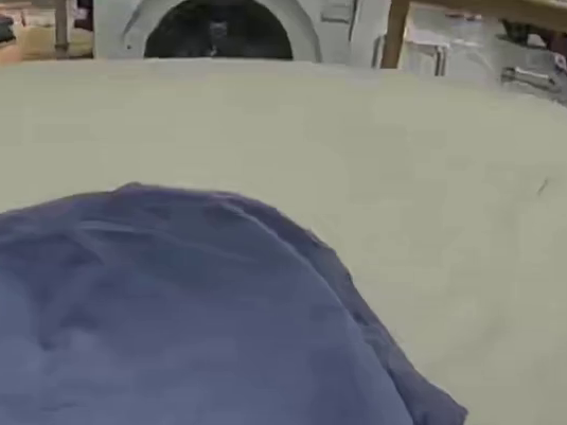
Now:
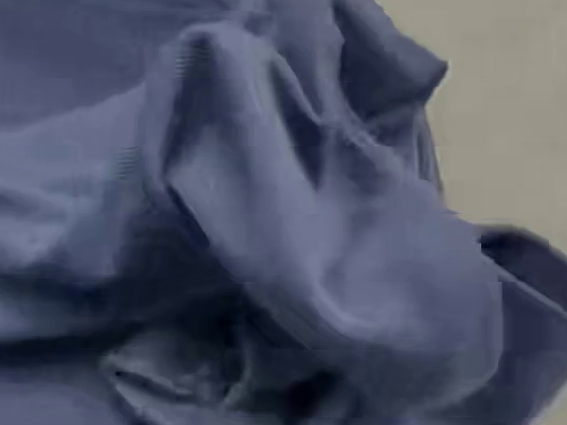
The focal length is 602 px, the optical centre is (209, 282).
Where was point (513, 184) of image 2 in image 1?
[418, 339]
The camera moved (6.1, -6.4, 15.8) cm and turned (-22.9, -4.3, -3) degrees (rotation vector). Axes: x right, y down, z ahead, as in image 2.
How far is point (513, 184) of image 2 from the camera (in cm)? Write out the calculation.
In image 1: (418, 339)
Lens distortion: too large to triangulate
Estimated depth ≈ 15.8 cm
